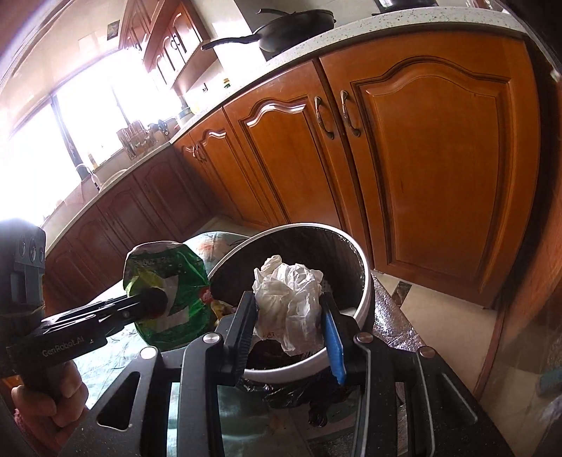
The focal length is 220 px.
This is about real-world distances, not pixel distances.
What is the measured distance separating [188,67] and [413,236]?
1706mm

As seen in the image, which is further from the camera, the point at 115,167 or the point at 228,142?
the point at 115,167

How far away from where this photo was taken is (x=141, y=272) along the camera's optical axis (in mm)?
146

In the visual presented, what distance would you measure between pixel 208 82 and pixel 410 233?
1.883m

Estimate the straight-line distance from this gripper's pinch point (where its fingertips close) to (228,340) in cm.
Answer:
5.7

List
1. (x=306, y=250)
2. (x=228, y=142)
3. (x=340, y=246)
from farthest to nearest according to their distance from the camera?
(x=228, y=142) → (x=306, y=250) → (x=340, y=246)

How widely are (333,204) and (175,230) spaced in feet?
4.292

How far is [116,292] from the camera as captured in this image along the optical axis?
45.2cm

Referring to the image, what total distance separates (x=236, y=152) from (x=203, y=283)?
788 mm

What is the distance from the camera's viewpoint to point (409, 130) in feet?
1.121

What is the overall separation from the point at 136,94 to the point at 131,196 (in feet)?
4.046

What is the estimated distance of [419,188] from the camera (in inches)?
16.49

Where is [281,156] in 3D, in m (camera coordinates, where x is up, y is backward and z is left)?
(0.275, -0.670, 0.011)

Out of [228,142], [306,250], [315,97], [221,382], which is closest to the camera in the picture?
[221,382]

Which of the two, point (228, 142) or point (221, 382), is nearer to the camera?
point (221, 382)

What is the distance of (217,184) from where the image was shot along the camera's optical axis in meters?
1.200

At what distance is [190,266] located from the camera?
0.560 feet

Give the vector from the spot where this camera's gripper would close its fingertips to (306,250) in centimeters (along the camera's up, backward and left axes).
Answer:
(2.4, -17.7, -2.9)

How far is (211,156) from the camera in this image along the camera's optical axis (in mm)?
1009

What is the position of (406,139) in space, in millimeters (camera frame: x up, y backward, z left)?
(211, -361, -249)

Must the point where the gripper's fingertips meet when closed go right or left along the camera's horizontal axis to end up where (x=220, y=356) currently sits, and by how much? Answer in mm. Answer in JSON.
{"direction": "left", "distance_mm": 26}

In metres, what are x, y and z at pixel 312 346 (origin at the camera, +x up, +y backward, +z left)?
(-0.055, -0.104, -0.014)

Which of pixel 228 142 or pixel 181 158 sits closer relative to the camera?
pixel 228 142

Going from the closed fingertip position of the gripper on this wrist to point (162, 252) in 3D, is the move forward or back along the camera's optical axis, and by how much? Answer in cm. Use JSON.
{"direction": "forward", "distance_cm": 2.9}

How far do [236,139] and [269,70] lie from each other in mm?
379

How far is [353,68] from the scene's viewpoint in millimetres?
315

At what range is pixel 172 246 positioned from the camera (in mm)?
164
